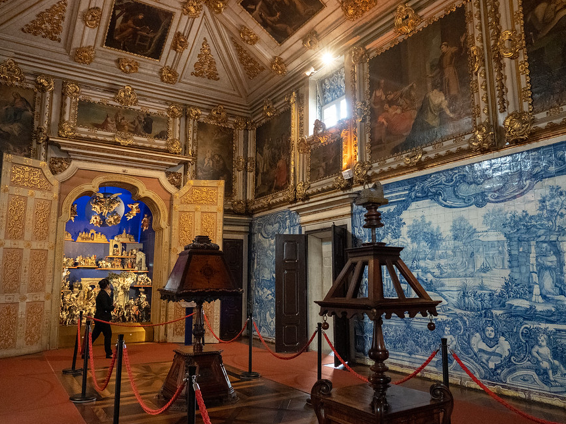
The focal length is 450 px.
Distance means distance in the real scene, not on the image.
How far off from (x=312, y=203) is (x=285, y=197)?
1.57 m

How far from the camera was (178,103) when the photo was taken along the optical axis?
1345 centimetres

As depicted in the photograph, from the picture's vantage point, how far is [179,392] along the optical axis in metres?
4.95

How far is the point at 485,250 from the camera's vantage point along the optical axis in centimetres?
709

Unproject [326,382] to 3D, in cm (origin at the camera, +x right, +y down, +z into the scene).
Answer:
(38, 148, 392)

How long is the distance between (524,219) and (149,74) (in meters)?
10.6

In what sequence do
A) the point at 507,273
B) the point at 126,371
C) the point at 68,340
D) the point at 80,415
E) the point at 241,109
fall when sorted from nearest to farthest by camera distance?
the point at 80,415 → the point at 507,273 → the point at 126,371 → the point at 68,340 → the point at 241,109

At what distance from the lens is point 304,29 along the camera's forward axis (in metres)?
11.1

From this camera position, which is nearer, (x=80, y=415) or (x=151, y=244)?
(x=80, y=415)

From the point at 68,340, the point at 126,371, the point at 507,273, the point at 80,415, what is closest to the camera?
the point at 80,415

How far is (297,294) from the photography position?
1068 cm

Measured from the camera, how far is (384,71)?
9.42 metres

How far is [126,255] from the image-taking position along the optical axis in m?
14.8

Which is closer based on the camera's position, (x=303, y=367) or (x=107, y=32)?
(x=303, y=367)

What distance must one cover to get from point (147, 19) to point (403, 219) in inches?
335

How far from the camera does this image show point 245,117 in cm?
1460

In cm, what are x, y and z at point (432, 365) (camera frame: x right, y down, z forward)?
(258, 266, 775)

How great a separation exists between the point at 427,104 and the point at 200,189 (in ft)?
22.9

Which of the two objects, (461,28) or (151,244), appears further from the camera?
(151,244)

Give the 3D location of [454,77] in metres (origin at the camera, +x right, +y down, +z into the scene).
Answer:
(3.06, -2.41, 7.93)

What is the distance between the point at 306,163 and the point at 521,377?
6.97 metres

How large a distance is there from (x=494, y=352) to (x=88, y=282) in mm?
11708

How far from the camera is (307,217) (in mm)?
11177
